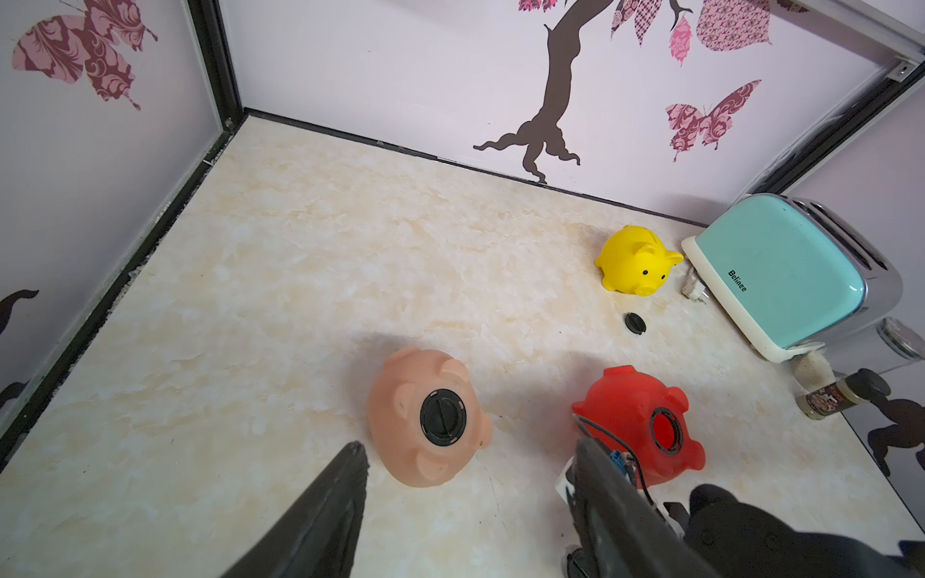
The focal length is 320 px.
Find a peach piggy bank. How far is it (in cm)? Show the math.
Location: (429, 422)
Endpoints: (372, 439), (474, 392)
Size in pixels = √((474 - 372)² + (439 - 392)²) = 112 px
Physical size ≈ 9.8 cm
Depth = focal length × physical size / size in pixels = 320 × 9.8 / 112 = 28.0 cm
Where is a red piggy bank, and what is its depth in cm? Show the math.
Location: (631, 404)
Endpoints: (628, 444), (682, 390)
Size in pixels = √((682 - 628)² + (444 - 390)²) = 76 px
Physical size ≈ 8.7 cm
Depth = focal length × physical size / size in pixels = 320 × 8.7 / 76 = 36.6 cm
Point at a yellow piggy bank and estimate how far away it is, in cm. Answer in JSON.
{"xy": [637, 261], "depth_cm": 52.5}
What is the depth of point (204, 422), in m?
0.309
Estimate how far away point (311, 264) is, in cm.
44.1
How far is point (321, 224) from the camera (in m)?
0.485
